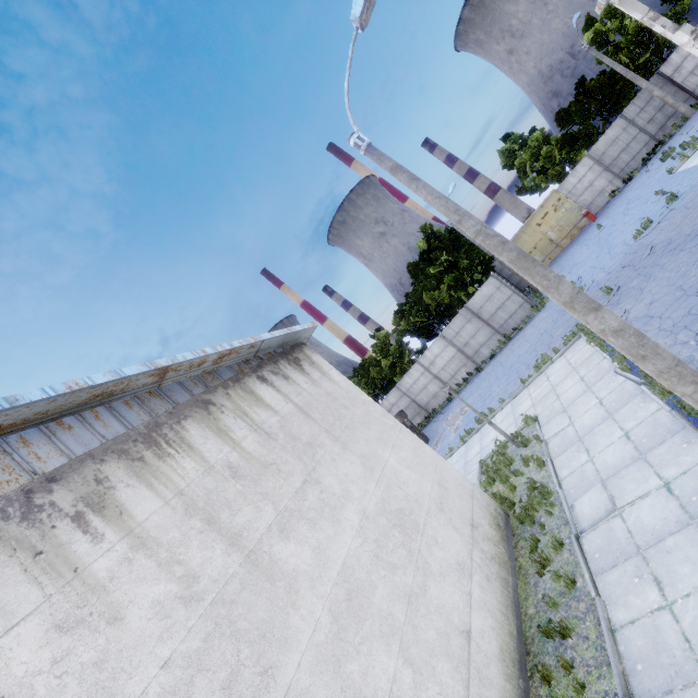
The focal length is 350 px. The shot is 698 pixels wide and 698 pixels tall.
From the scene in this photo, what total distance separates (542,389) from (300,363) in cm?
1010

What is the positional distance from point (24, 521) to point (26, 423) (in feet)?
4.33

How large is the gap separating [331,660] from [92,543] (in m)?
3.45

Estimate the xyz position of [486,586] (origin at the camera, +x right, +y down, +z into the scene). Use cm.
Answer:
(293, 504, 742)

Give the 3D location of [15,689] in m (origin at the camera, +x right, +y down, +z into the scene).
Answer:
(-3.00, 3.07, 3.14)

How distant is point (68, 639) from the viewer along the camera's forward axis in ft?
11.6

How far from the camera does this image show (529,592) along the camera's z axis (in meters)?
7.56

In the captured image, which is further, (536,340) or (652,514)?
(536,340)

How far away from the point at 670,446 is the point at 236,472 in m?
8.57

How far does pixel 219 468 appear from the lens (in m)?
5.98

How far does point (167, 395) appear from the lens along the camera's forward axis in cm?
652

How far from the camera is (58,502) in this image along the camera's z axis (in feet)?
14.3

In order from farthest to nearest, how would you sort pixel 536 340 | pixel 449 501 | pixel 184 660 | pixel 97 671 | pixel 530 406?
pixel 536 340 → pixel 530 406 → pixel 449 501 → pixel 184 660 → pixel 97 671

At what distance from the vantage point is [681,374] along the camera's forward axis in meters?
6.20

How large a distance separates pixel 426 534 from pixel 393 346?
74.1ft

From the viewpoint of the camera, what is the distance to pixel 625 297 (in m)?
13.5

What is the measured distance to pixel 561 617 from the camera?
653 centimetres

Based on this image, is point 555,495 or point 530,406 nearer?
point 555,495

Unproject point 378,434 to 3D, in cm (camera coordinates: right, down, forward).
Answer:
(81, 232, 946)

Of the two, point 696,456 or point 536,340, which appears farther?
point 536,340

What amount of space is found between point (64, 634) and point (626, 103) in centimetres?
4245

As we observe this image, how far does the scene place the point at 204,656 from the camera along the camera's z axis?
13.2 feet

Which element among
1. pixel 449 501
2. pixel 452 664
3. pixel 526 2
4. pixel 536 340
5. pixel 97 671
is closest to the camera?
pixel 97 671
